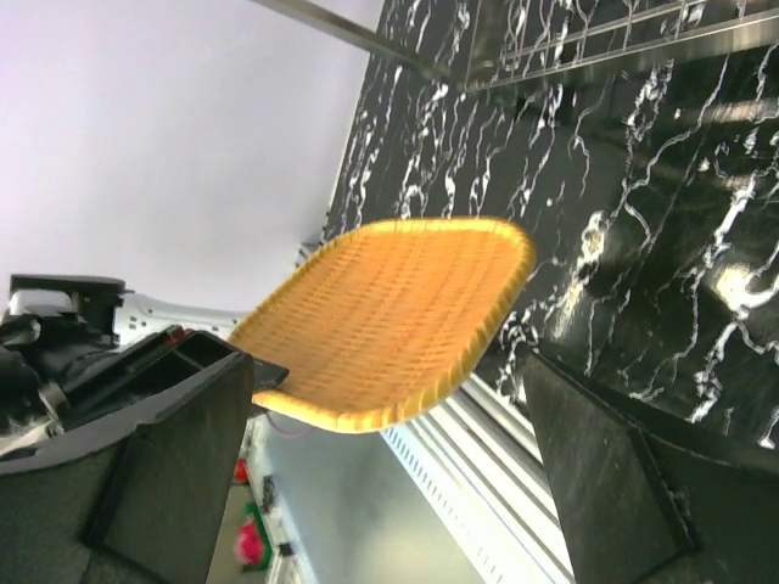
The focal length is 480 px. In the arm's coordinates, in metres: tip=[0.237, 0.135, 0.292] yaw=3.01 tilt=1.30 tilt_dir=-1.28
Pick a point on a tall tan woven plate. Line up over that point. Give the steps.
Tall tan woven plate: at (380, 327)
Going straight down, the gripper lands at: (755, 374)
Error right in the image ≈ -0.140 m
Error up in the image ≈ 0.034 m
Image right, in the arm's axes = (cos(yaw), sin(yaw)) = (cos(3.01), sin(3.01)) = (-0.991, 0.131)
Image up, in the arm's axes = (-sin(yaw), cos(yaw)) = (-0.131, -0.991)
Move = error right × image right + error up × image up = -0.140 × (-0.991, 0.131) + 0.034 × (-0.131, -0.991) = (0.134, -0.052) m
Target = tip + move = (0.237, 0.135) + (0.134, -0.052) = (0.371, 0.083) m
Length of the move = √(0.134² + (-0.052)²) = 0.144 m
Lined up before the move (within 0.02 m)? 0.144 ≥ 0.02, so no
